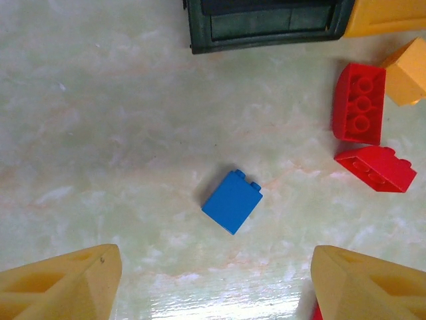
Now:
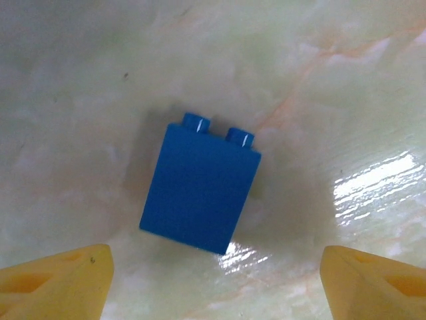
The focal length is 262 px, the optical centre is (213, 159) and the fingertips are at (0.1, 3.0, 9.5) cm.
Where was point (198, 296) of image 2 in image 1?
[205, 261]
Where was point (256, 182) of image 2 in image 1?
[253, 210]
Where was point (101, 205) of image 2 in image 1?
[179, 196]
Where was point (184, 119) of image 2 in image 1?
[236, 171]
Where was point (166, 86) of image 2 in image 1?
[230, 156]
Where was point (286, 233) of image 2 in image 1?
[259, 240]
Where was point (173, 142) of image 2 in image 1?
[230, 178]
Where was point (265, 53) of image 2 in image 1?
[273, 158]
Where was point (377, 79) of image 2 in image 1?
[313, 184]
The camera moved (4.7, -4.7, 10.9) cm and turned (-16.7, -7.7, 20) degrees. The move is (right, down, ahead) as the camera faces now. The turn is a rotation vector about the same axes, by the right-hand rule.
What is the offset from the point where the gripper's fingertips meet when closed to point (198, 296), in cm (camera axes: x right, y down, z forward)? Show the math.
In image 1: (205, 261)
Lens distortion: small
Corrected for the turn = (205, 261) rotated by (16.7, 7.7, -20) degrees = (260, 173)
Shift in y = 173 - 296 = -123 px
Pixels from centre = 173 - 159 = 14 px
Depth = (focal length * move down - pixels from centre * move ahead) / shift = (262 * (-4.7) - 14 * 10.9) / (-123) = (-1231.4 - 152.6) / (-123) = -1384 / (-123) = 11.3 cm
Right of the camera = (x - centre x) * depth / focal length = (198 - 213) * 11.3 / 262 = -0.6 cm
Down from the camera = (y - centre y) * depth / focal length = (296 - 159) * 11.3 / 262 = 5.9 cm
Offset = (right, down, depth) - fingertips = (-0.6, 5.9, 11.3) - (0.1, 3.0, 9.5) = (-0.7, 2.9, 1.8) cm
Would closing now pinch that exact spot? no
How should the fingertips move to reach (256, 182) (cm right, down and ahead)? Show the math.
In image 1: (253, 210)
Lens distortion: small
Corrected for the turn = (253, 210) rotated by (16.7, 7.7, -20) degrees = (291, 111)
Shift in y = 111 - 182 = -71 px
Pixels from centre = 111 - 159 = -48 px
Depth = (focal length * move down - pixels from centre * move ahead) / shift = (262 * (-4.7) - (-48) * 10.9) / (-71) = (-1231.4 - (-523.2)) / (-71) = -708.2 / (-71) = 10.0 cm
Right of the camera = (x - centre x) * depth / focal length = (256 - 213) * 10.0 / 262 = 1.6 cm
Down from the camera = (y - centre y) * depth / focal length = (182 - 159) * 10.0 / 262 = 0.9 cm
Offset = (right, down, depth) - fingertips = (1.6, 0.9, 10.0) - (0.1, 3.0, 9.5) = (1.5, -2.1, 0.5) cm
Would closing now pinch that exact spot? maybe
